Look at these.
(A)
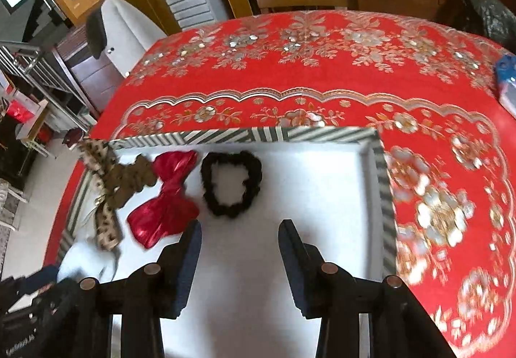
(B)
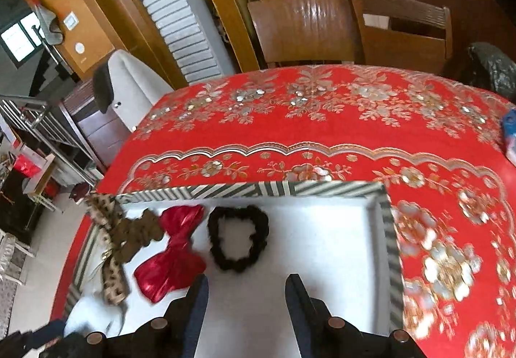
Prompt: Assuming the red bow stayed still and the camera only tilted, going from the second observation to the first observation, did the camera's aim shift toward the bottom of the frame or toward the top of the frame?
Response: toward the bottom of the frame

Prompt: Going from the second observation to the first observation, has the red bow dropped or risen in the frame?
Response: risen

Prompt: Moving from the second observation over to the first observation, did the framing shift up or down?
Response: down

